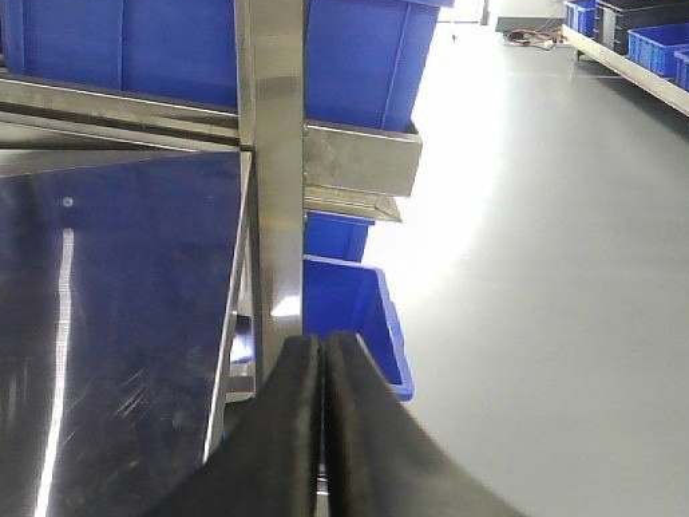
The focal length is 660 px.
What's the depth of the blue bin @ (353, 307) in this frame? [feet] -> Looks like 4.2 ft.
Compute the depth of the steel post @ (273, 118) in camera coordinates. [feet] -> Its depth is about 2.1 ft.
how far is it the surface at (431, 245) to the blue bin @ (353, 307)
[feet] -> Just about 3.0 ft.
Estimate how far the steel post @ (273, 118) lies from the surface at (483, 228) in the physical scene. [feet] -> Just about 5.7 ft.
